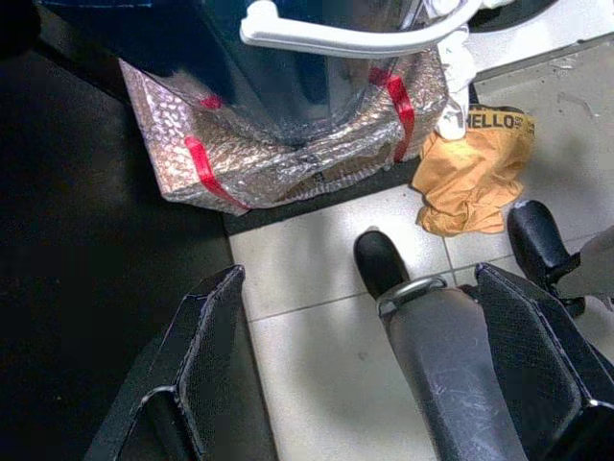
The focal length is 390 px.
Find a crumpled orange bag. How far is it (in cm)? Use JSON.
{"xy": [475, 168], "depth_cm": 58.2}
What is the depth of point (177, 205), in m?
0.505
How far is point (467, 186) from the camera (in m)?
0.591
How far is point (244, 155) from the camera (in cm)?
40.3
